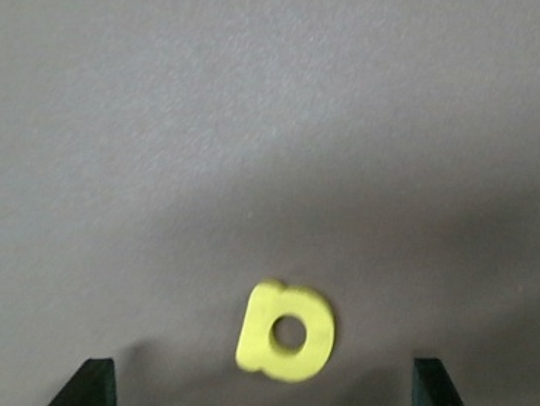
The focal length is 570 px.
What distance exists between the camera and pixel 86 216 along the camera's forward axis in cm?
16.5

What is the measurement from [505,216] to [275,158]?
65 mm

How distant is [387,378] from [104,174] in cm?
9.8

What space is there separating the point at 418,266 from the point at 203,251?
0.060m

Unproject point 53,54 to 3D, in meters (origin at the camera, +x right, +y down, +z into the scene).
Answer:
(-0.062, -0.042, 0.162)

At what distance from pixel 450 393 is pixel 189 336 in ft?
0.239

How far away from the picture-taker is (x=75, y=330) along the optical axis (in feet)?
0.555

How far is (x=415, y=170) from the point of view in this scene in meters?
0.152

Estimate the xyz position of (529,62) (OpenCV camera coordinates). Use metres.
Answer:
(0.069, -0.038, 0.145)

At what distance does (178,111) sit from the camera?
159 mm

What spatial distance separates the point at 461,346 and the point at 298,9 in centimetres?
10.3

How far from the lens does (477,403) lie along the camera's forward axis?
157 mm

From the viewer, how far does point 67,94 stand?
0.162m

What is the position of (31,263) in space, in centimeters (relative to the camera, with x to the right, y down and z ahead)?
(-6.9, 1.7, 16.9)

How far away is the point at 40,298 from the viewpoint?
170 millimetres

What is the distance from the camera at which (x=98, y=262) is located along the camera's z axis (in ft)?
0.545

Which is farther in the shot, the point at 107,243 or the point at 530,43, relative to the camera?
the point at 107,243

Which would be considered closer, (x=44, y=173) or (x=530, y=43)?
(x=530, y=43)

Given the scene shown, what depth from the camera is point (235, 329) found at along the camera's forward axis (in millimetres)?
163

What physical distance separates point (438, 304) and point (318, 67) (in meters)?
0.073
